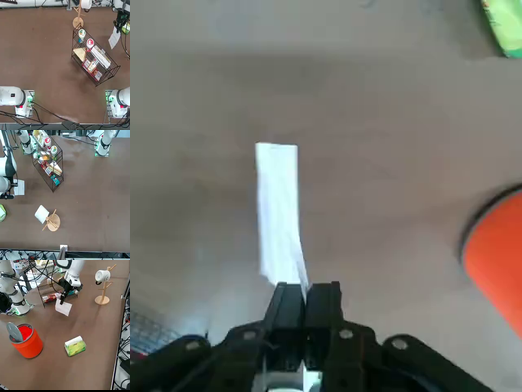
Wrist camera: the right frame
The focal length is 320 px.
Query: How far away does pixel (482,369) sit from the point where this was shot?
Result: 0.667 m
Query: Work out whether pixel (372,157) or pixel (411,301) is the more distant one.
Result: pixel (411,301)
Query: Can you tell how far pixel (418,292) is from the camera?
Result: 0.505 m
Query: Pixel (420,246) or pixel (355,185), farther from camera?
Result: pixel (420,246)
